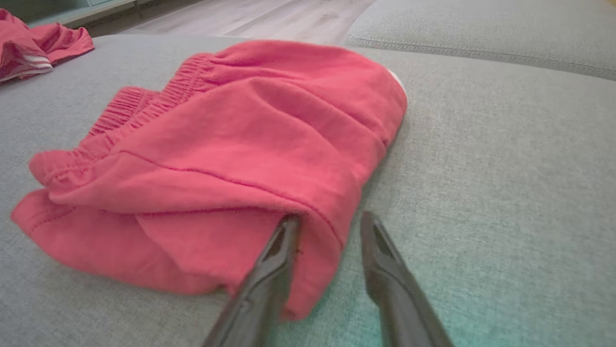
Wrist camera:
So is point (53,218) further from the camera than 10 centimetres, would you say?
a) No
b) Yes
b)

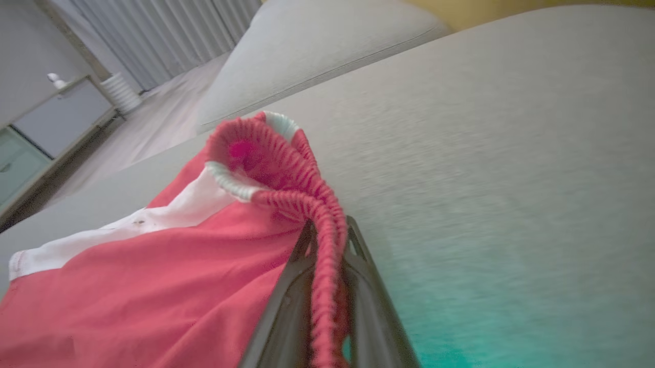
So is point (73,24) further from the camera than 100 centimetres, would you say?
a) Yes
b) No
a)

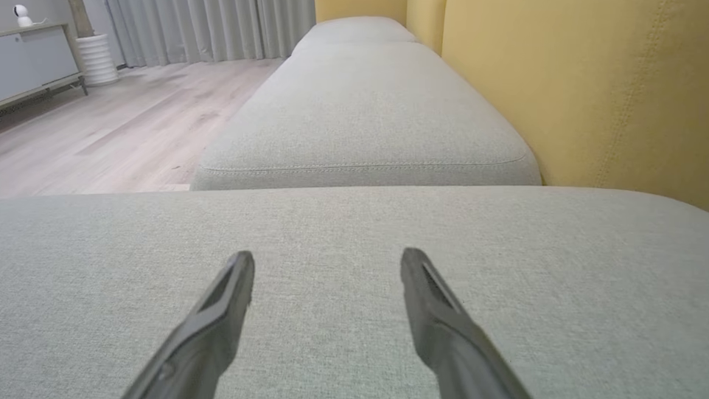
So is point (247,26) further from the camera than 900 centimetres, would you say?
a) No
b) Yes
a)

